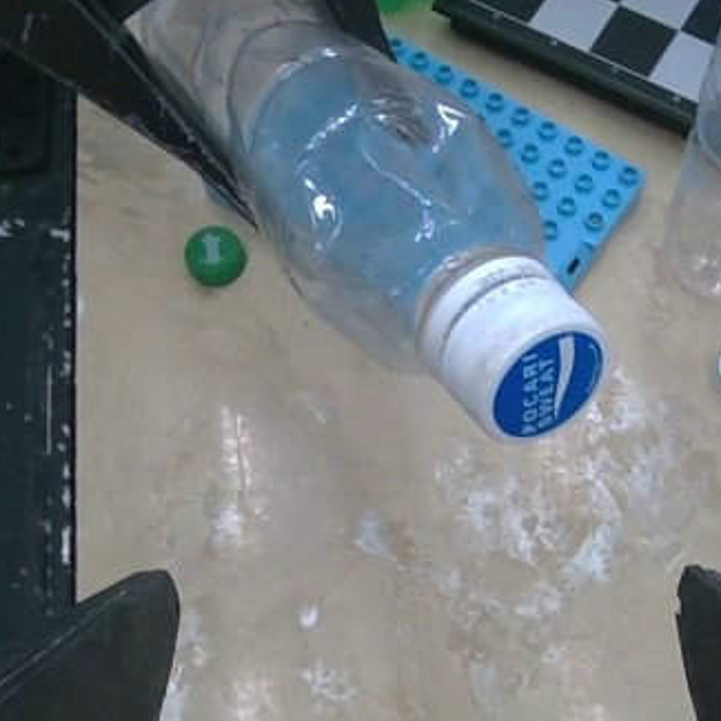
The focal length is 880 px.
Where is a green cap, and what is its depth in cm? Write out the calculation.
Position in the image: (216, 256)
Endpoints: (193, 234), (235, 276)
Size in the image = sqrt((235 - 193)^2 + (276 - 234)^2) = 59 px
Real size: about 3.0 cm
Distance from the camera = focal length * real size / size in the image = 880 * 3.0 / 59 = 44.7 cm
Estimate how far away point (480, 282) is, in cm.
16.4
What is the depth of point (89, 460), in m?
0.420
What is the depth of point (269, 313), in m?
0.439
